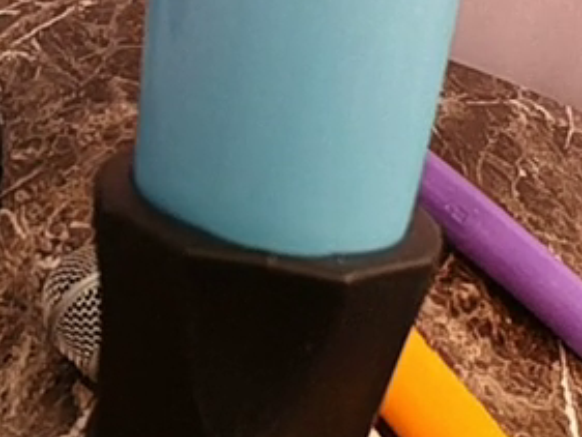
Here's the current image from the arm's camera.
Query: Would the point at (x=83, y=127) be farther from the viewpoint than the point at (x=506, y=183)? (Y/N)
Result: N
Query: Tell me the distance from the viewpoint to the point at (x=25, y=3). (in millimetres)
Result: 523 mm
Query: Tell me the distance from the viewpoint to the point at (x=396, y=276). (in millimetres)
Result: 72 mm
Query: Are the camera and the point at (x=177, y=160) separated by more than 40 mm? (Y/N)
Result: Y
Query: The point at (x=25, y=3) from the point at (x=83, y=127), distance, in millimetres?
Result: 186 mm
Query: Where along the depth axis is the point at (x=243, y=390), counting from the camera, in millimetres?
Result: 70 mm
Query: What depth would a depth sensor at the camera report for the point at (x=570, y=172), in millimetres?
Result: 526 mm
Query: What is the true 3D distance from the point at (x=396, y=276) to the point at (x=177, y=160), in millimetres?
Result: 25 mm
